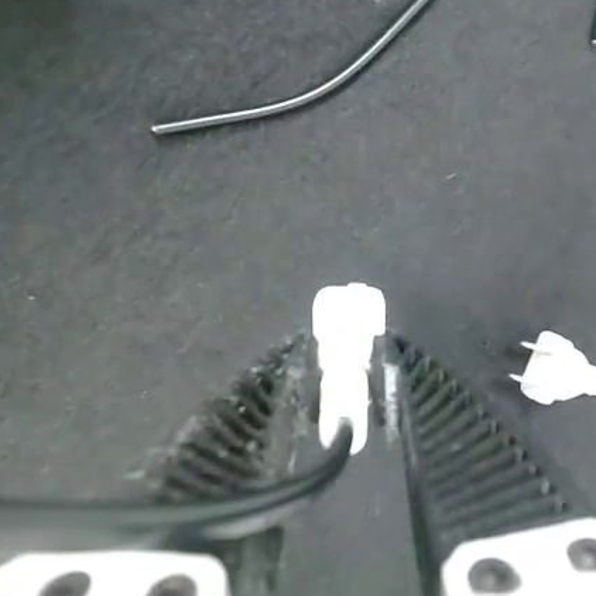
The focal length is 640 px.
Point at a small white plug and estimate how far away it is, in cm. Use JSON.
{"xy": [559, 374], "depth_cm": 22.4}
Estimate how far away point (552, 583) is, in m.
0.074
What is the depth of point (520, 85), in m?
0.204
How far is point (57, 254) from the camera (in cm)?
17.2
